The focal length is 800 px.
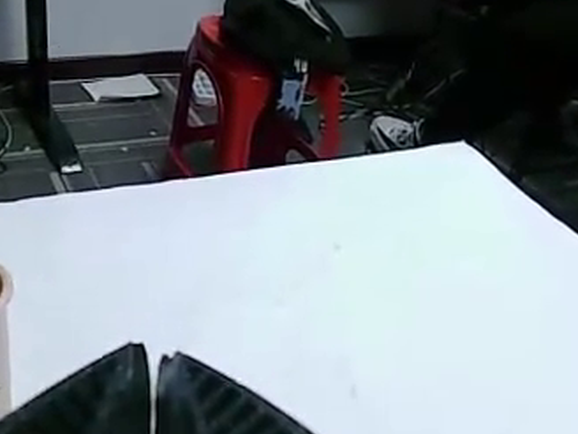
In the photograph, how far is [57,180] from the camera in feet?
4.991

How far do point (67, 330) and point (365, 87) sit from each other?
149.1 centimetres

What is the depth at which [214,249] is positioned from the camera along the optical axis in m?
0.482

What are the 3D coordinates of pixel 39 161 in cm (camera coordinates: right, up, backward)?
(-50.3, 11.3, -157.3)

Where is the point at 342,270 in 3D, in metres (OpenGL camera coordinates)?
(0.031, -0.032, -0.479)

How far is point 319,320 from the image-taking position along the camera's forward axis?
1.458ft

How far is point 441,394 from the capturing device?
0.413 m

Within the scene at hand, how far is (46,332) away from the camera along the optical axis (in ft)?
1.354

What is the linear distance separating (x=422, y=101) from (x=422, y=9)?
1.749 feet

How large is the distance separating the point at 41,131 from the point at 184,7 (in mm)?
456

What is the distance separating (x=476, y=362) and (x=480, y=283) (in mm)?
63

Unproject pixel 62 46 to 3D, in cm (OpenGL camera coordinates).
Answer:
(-51.8, 39.2, -179.6)

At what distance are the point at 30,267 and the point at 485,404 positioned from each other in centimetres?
25.6

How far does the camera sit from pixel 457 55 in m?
1.509

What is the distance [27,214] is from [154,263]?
0.093 meters

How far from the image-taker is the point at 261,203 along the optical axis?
52.3cm

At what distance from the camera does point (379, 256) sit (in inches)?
19.41

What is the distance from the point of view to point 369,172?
56.3cm
